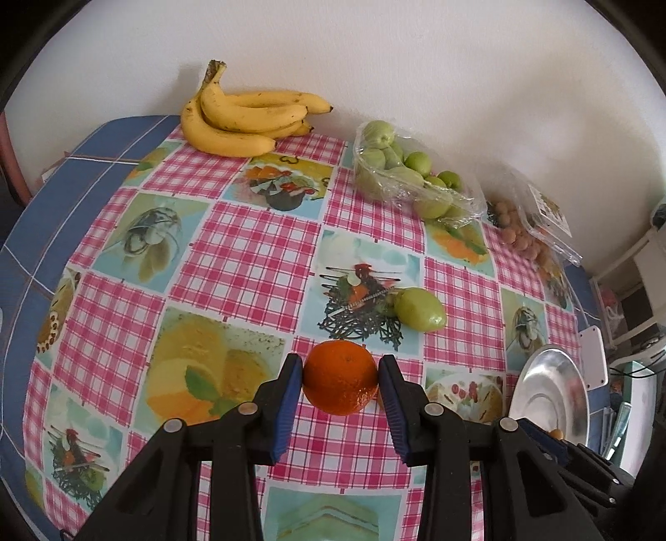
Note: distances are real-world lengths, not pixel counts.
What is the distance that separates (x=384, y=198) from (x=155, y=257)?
0.268 meters

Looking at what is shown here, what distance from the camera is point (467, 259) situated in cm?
30.7

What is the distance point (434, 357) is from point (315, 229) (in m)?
0.182

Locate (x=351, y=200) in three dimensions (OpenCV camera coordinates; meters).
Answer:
(0.017, -0.115, 0.305)

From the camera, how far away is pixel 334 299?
9.44 inches

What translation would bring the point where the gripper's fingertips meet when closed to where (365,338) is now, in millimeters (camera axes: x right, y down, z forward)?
(26, 6, 99)

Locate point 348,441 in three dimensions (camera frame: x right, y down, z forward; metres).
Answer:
(0.009, 0.122, 0.186)

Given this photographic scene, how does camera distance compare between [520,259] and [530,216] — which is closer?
[530,216]

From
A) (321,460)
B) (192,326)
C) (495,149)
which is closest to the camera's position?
(321,460)

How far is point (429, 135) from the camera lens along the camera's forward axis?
13.39 inches

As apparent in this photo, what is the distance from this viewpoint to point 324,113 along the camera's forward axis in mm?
316

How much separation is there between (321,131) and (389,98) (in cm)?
12.6

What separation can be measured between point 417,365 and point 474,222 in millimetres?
270

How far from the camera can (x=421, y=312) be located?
21.9 cm

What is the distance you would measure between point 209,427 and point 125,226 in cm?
27.9

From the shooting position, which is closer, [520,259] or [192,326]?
[192,326]

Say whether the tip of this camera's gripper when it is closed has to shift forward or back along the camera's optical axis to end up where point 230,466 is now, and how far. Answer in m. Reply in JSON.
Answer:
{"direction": "back", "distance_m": 0.080}

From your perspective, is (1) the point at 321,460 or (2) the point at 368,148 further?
(2) the point at 368,148

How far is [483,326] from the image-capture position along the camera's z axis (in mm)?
270

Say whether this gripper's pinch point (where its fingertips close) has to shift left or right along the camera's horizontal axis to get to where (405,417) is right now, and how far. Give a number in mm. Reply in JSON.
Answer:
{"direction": "right", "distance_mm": 22}

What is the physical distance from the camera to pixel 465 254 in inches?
12.23

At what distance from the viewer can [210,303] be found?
0.683ft

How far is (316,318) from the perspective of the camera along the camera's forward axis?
22.8cm

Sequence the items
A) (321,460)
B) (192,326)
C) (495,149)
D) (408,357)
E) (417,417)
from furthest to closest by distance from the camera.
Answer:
(495,149) → (408,357) → (192,326) → (321,460) → (417,417)

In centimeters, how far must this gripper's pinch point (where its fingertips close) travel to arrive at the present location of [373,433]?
11.0

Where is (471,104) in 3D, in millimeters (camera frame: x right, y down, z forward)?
(209, -294, 276)

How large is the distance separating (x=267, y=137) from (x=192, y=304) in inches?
9.37
